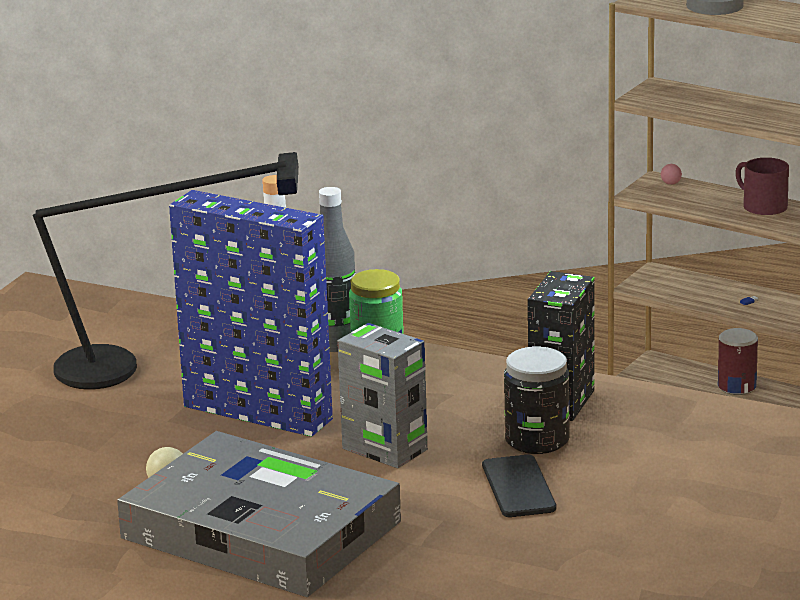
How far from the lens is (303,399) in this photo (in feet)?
11.350

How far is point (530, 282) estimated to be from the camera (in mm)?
6043

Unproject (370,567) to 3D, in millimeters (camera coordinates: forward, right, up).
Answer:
(3175, -35, -320)

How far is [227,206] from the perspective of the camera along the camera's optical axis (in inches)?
134.95

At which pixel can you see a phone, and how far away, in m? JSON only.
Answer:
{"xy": [519, 486], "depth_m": 3.325}

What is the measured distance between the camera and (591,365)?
354.2 centimetres

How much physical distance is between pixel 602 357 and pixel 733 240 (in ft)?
2.106

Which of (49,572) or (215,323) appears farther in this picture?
(215,323)

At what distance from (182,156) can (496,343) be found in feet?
2.608

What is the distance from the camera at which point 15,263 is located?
228.30 inches

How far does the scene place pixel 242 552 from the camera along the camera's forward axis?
3147 millimetres

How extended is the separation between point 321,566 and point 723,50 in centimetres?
307.2

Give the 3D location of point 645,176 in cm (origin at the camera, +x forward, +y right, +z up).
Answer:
(506.5, 46.8, 23.5)

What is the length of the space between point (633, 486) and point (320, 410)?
435 mm

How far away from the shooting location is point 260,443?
3.349 m

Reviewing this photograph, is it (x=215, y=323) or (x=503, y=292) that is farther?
(x=503, y=292)

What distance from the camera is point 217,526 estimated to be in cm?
316.4

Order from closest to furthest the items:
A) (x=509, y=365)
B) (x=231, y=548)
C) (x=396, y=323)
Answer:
(x=231, y=548), (x=509, y=365), (x=396, y=323)
